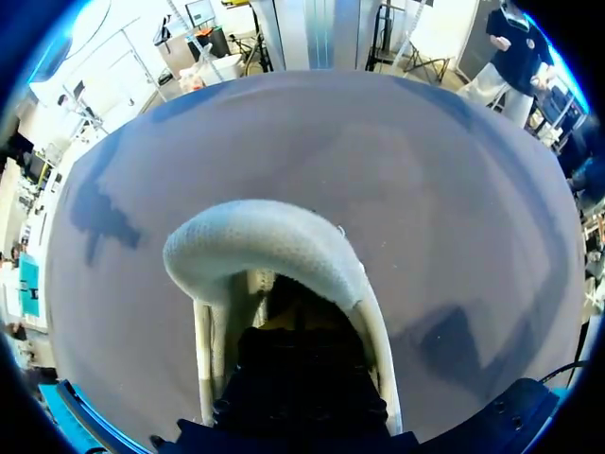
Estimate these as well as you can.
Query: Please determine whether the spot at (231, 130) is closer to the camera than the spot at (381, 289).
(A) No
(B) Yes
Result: (A)
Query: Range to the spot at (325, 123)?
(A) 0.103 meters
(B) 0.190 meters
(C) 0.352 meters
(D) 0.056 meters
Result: (B)
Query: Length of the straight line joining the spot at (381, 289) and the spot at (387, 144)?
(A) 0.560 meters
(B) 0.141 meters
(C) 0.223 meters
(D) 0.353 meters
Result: (B)
